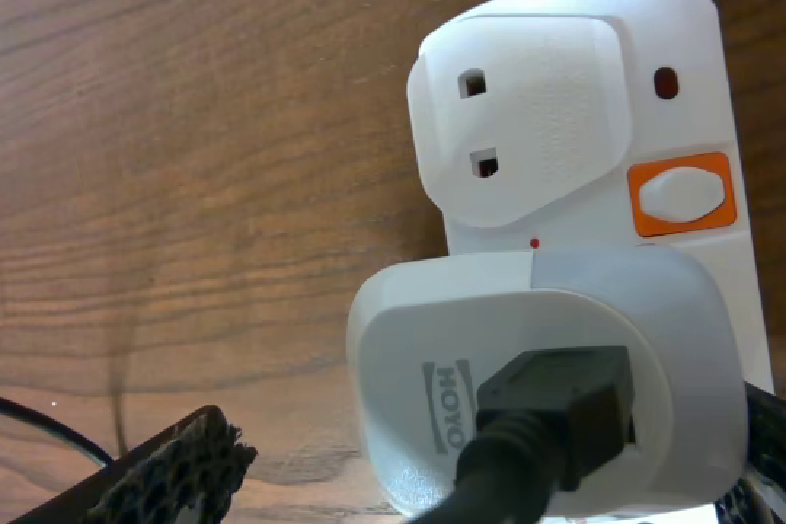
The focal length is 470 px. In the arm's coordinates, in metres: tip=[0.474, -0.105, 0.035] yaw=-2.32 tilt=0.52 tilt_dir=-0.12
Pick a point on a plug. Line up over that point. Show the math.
Plug: at (517, 95)
Where the gripper would land: (443, 433)
Error right in the picture: about 0.012 m
Error up in the picture: about 0.070 m
Picture right, in the arm's axes = (cos(yaw), sin(yaw)) = (cos(-2.32), sin(-2.32)) = (-0.681, -0.732)
Picture up, in the arm's axes = (-sin(yaw), cos(yaw)) = (0.732, -0.681)
Move = error right * picture right + error up * picture up = 0.012 * (-0.681, -0.732) + 0.070 * (0.732, -0.681) = (0.043, -0.056) m
New position = tip + move = (0.474, -0.105) + (0.043, -0.056) = (0.517, -0.161) m
Length of the move = sqrt(0.043^2 + (-0.056)^2) = 0.071 m
Already lined up (within 0.02 m)? 0.071 >= 0.02, so no
